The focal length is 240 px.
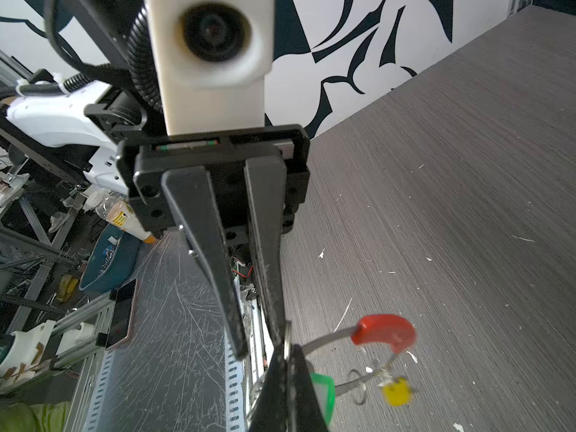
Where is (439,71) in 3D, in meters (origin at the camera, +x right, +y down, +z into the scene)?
(0.351, -0.314, 0.564)

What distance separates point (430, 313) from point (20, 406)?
1.081 metres

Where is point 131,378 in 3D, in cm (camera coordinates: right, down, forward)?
(-34.0, 33.2, 52.1)

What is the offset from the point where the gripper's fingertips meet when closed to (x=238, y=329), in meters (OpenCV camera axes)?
(-0.019, -0.006, 0.008)

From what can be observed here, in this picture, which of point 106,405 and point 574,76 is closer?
point 574,76

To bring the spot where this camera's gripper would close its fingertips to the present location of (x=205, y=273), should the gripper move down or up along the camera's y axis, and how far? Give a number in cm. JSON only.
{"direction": "up", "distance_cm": 2.8}

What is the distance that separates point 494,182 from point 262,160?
1.418 ft

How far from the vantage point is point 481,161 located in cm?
41.3

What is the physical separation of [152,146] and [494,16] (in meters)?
0.860

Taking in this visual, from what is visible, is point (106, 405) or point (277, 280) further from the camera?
point (106, 405)

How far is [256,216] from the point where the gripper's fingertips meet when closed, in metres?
0.057

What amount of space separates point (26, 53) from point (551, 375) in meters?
0.952

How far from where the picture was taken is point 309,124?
709mm

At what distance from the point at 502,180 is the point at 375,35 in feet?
1.390

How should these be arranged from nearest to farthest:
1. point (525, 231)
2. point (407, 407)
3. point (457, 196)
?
point (407, 407)
point (525, 231)
point (457, 196)

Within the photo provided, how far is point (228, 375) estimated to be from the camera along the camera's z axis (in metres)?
0.423

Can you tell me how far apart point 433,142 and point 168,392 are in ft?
2.253

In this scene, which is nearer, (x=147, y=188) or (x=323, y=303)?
(x=147, y=188)

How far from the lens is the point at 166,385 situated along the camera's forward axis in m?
0.471

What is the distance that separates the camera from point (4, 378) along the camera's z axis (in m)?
0.649

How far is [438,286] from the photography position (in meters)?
0.349

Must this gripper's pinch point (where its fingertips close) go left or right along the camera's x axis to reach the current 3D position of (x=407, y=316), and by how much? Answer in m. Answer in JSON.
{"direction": "right", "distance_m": 0.174}

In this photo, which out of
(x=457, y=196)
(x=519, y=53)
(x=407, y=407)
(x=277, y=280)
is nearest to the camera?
(x=277, y=280)

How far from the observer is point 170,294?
602 millimetres

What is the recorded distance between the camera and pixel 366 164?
0.526 metres

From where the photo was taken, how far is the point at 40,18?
17.68 inches

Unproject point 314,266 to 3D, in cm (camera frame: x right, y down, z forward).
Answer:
(4.9, 9.0, 45.9)
